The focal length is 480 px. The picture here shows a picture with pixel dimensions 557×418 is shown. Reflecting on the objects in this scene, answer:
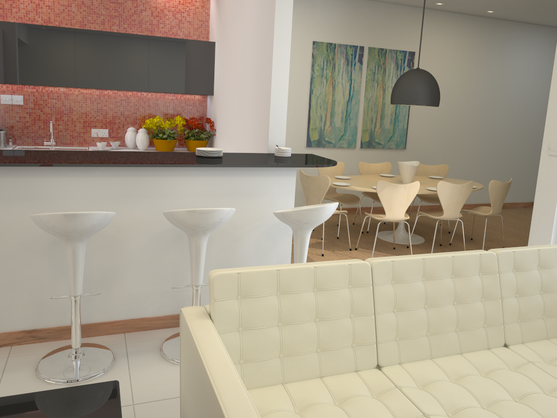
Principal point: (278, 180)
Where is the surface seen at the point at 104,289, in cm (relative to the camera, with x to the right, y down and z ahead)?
(-119, 75, 329)

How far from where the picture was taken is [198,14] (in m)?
6.20

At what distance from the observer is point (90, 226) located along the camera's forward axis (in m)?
2.68

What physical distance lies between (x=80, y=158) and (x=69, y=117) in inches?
117

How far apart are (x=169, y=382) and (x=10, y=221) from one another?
1410 mm

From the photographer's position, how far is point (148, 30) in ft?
19.8

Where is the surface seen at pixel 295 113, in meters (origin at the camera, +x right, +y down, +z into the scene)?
(0.25, -0.96, 6.91)

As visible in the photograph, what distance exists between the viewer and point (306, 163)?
143 inches

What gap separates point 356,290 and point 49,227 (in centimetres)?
168

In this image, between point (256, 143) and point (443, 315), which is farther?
point (256, 143)

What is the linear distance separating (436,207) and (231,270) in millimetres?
6623

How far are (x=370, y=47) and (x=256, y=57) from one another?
3183mm

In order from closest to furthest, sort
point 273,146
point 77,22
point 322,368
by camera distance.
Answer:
point 322,368, point 273,146, point 77,22

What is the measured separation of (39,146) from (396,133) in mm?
5038

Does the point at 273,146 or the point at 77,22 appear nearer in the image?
the point at 273,146

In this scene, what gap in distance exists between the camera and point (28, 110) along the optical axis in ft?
18.7

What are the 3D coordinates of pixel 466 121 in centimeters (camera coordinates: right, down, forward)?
(312, -99, 800)

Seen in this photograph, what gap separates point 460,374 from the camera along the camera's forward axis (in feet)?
7.45

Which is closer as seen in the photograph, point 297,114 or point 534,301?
point 534,301

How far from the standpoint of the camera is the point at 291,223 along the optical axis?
321 centimetres

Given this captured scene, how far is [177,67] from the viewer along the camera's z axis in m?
5.88

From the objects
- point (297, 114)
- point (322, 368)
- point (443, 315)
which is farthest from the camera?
point (297, 114)

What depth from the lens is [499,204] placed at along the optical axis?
5.80 meters
